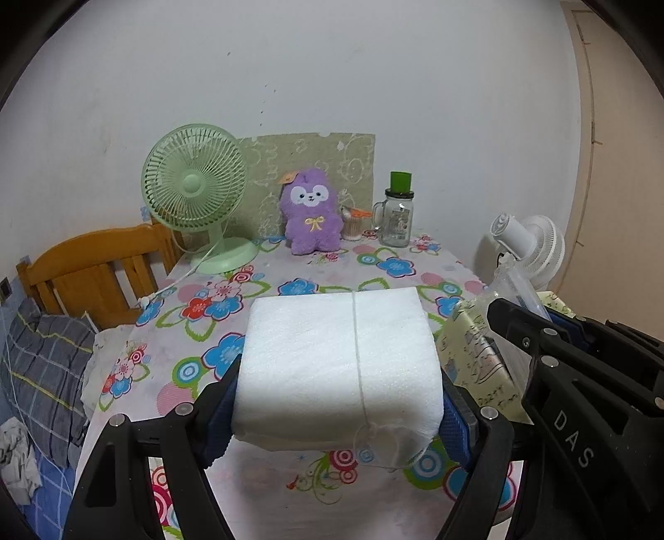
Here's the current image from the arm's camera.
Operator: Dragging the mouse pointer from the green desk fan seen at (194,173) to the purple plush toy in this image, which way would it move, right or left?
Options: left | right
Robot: right
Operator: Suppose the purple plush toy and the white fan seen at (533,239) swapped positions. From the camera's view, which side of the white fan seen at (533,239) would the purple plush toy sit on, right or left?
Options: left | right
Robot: right
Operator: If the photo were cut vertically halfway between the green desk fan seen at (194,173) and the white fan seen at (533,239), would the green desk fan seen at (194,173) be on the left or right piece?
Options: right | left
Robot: left
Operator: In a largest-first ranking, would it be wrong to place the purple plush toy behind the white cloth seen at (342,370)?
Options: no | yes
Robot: yes
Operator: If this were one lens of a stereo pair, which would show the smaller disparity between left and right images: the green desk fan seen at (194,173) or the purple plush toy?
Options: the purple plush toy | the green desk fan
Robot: the purple plush toy
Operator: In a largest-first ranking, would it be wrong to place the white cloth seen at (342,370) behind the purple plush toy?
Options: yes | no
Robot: no
